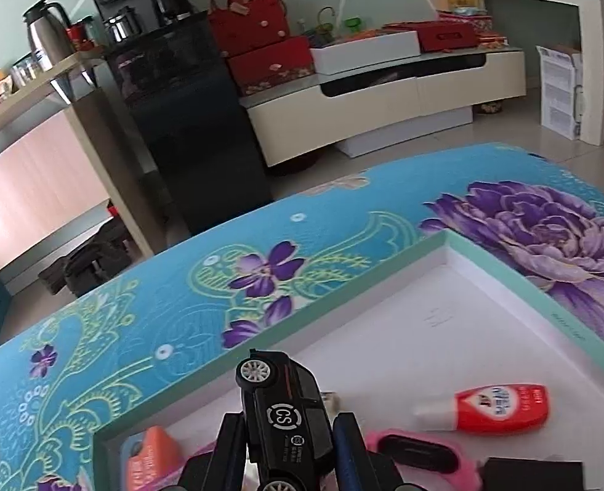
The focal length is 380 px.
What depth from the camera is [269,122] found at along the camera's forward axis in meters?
1.225

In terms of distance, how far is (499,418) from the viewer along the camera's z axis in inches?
6.06

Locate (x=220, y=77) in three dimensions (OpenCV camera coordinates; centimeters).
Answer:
(-23.9, -53.2, 107.7)

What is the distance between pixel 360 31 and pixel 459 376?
65.45 inches

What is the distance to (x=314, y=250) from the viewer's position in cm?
32.4

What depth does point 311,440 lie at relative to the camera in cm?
9.8

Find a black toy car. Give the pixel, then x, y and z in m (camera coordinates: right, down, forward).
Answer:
(284, 440), at (-0.005, 0.055, 0.097)

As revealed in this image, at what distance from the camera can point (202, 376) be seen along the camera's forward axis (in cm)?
22.2

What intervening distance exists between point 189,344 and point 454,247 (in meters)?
0.215

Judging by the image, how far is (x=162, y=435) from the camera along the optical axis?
0.646 ft

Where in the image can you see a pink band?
(416, 453)

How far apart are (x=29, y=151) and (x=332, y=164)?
1144 mm

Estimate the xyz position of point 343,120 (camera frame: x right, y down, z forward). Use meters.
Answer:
(0.151, -0.456, 1.309)

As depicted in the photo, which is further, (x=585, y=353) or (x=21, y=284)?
(x=21, y=284)

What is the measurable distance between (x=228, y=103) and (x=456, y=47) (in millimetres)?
1018

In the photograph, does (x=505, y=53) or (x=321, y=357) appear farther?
(x=505, y=53)

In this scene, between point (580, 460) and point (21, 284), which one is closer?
point (580, 460)

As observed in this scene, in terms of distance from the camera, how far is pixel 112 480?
0.600 feet

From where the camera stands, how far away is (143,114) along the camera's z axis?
3.436ft

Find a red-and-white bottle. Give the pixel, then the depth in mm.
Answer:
(490,403), 160 mm
